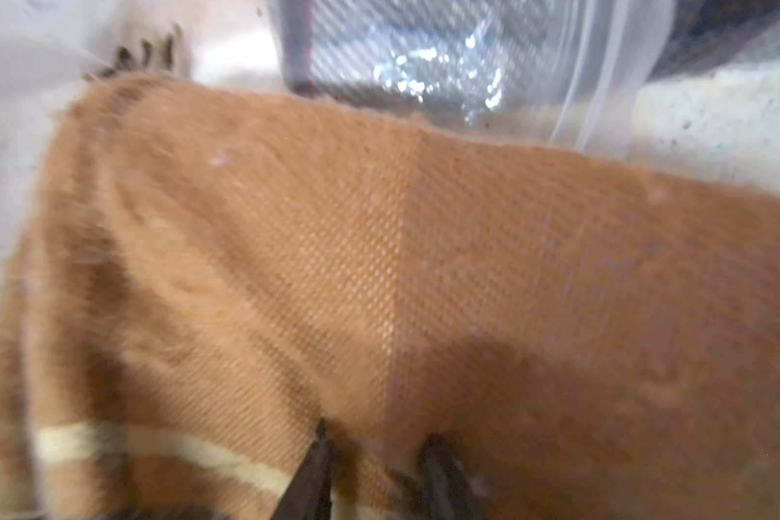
* **lateral gap from the jaws to the brown striped scarf seen at (276, 261):** left: 2.6 centimetres
* **Image-frame vertical shift to point the jaws at the brown striped scarf seen at (276, 261):** up
* **the brown striped scarf seen at (276, 261) along-axis distance ahead of gripper:** 1.8 centimetres
